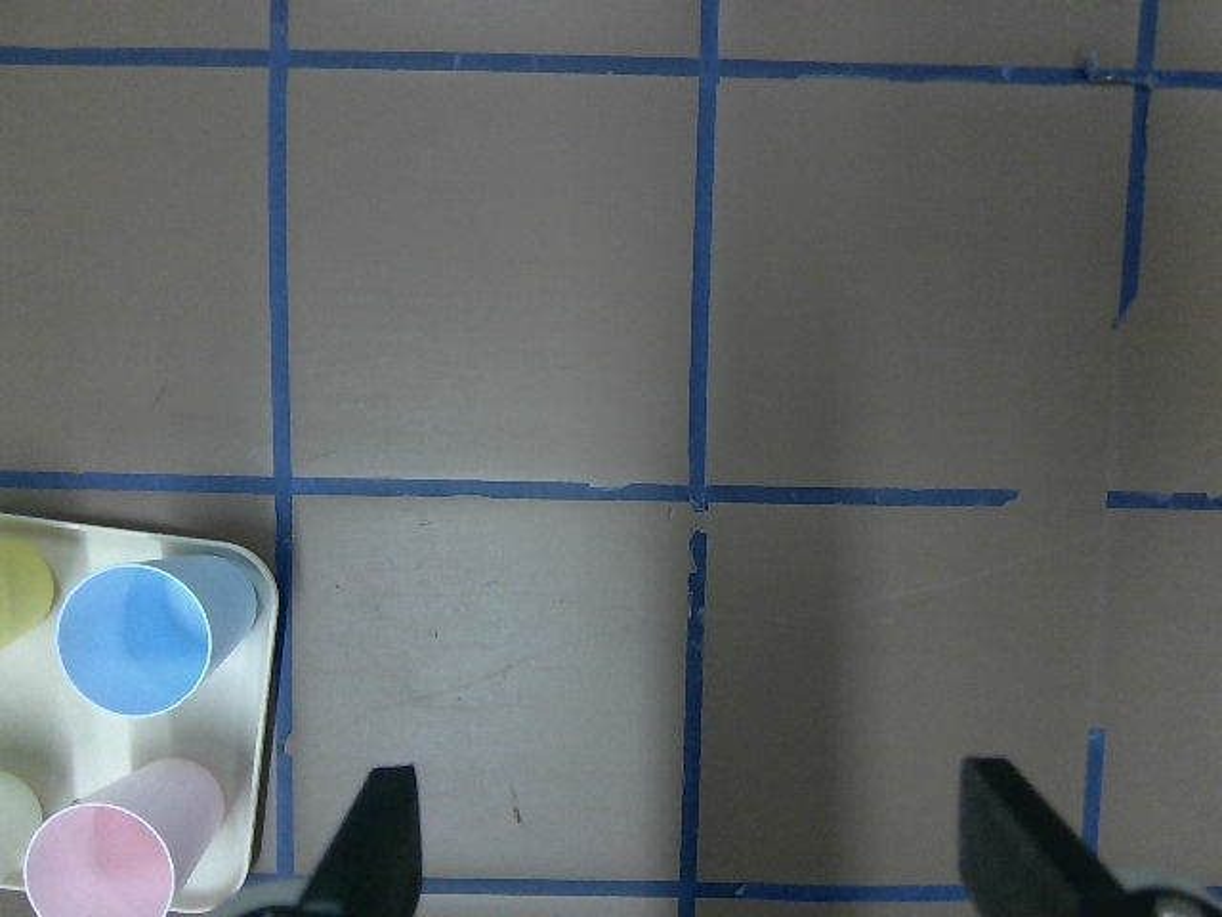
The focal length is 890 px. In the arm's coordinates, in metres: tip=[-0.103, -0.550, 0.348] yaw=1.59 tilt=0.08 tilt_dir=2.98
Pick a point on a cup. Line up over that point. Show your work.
Cup: at (146, 629)
Where the gripper would land: (635, 540)
Gap right in the picture ≈ -0.269 m
Gap up in the picture ≈ -0.039 m
Picture right, in the arm's axes = (cos(yaw), sin(yaw)) = (cos(1.59), sin(1.59)) = (-0.019, 1.000)
Picture up, in the arm's axes = (-sin(yaw), cos(yaw)) = (-1.000, -0.019)
Move = gap right * picture right + gap up * picture up = -0.269 * (-0.019, 1.000) + (-0.039) * (-1.000, -0.019) = (0.044, -0.268) m
Target = tip + move = (-0.103, -0.550) + (0.044, -0.268) = (-0.059, -0.818) m
Length of the move = sqrt(0.044^2 + (-0.268)^2) = 0.272 m
Lined up to begin with (within 0.02 m)? 0.272 >= 0.02, so no
